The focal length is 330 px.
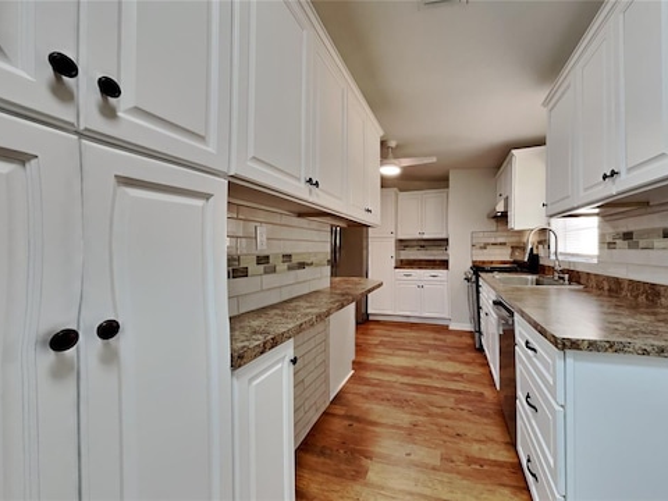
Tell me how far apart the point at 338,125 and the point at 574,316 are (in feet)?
4.82

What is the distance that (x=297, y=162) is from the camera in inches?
53.1

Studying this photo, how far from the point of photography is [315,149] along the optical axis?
151 centimetres

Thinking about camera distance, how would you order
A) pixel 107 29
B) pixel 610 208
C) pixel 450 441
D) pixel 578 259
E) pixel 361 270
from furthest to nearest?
pixel 361 270 → pixel 578 259 → pixel 450 441 → pixel 610 208 → pixel 107 29

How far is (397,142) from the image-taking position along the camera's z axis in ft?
11.6

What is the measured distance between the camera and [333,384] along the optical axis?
250 cm

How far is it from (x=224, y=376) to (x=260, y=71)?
3.11ft

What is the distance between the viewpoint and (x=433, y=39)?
184 cm

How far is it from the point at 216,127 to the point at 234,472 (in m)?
0.93

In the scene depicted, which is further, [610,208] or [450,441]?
[450,441]

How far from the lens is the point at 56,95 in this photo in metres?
0.55

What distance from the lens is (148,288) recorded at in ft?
2.29

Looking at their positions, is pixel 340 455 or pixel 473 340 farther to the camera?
pixel 473 340

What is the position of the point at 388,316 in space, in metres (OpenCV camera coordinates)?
(0.90, 1.05, 5.12)

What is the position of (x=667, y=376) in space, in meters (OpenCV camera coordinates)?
(1.05, 0.40, 0.91)

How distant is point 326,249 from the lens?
2.32m

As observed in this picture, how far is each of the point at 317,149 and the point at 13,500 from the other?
1373mm

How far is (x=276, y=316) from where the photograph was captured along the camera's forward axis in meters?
1.35

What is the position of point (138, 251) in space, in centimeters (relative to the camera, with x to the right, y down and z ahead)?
(-37, 0, 68)

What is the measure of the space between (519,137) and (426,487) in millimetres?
3234

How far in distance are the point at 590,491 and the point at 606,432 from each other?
0.21 metres

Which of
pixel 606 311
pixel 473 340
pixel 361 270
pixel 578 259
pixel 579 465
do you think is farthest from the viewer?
pixel 361 270
